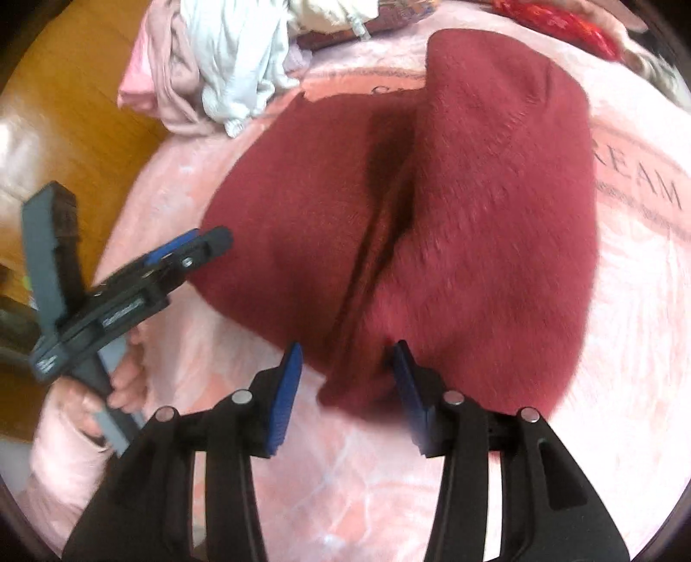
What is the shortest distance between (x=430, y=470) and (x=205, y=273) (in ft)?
0.79

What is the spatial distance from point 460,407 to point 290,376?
65 millimetres

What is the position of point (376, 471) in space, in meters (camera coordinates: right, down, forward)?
(0.022, 0.138, 0.159)

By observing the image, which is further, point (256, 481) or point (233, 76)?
point (233, 76)

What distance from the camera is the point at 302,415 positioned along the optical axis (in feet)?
0.63

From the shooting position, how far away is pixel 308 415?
191mm

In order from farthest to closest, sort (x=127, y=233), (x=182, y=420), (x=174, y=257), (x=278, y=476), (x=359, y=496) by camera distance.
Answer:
(x=127, y=233) → (x=278, y=476) → (x=359, y=496) → (x=174, y=257) → (x=182, y=420)

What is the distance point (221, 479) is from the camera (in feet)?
0.15

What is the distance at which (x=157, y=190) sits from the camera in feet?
1.46

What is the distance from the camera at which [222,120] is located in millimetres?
349

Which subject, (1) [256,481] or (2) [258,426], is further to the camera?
(1) [256,481]

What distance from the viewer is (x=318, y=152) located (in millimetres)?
222

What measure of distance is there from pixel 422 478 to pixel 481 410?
12.5 centimetres

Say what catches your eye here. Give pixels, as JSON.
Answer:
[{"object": "fuzzy pale pink sleeve", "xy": [61, 450]}, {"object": "orange wood floor", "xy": [87, 108]}]

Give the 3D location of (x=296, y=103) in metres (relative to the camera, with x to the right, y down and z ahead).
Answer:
(-0.062, -0.221, 0.267)

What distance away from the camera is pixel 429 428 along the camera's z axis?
67 mm

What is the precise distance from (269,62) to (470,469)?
485 millimetres

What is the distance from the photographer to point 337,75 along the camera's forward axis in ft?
1.05
